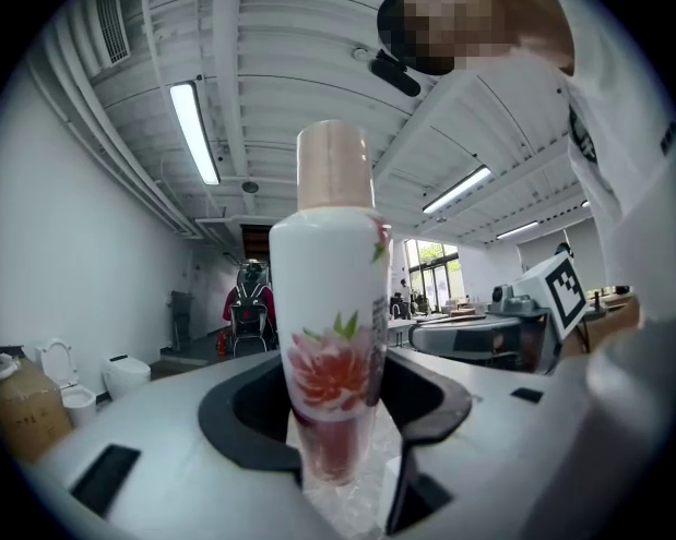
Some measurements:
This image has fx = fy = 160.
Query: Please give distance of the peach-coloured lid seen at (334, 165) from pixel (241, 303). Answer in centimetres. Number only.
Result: 187
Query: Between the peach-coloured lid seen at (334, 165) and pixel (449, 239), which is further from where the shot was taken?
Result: pixel (449, 239)
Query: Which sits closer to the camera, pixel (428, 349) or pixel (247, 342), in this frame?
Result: pixel (428, 349)
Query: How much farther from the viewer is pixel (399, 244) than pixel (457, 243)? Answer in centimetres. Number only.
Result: 140
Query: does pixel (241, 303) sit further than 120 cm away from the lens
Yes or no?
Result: yes
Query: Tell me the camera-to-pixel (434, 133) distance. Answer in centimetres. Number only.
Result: 141
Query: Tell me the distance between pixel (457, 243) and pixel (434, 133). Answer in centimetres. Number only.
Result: 389
